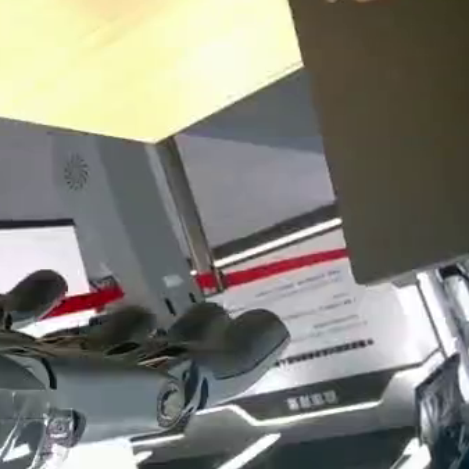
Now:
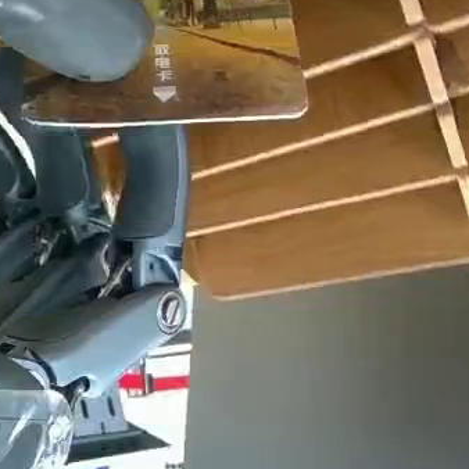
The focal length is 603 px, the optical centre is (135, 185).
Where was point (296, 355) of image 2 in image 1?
[430, 95]
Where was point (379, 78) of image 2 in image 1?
out of view
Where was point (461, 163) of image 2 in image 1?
out of view
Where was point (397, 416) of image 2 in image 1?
out of view
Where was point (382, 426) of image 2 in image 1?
out of view
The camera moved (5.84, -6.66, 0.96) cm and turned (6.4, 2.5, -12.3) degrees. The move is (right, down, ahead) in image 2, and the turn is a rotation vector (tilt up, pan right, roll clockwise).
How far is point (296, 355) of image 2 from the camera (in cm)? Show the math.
Match in image 1: (430, 95)
Lens distortion: small
Without the rotation = (430, 95) rotated by (-6.4, -2.5, 12.3) degrees = (402, 224)
Parallax in y = 224 - 355 = -131 px
Pixels from centre = 224 - 185 = 39 px
Depth = (focal length * move down - pixels from centre * move ahead) / parallax = (603 * (-6.66) - 39 * 0.96) / (-131) = (-4015.98 - 37.44) / (-131) = -4053.42 / (-131) = 30.9 cm
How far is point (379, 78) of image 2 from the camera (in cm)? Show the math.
Match in image 1: out of view, so can't triangulate
Depth: about 15.6 cm
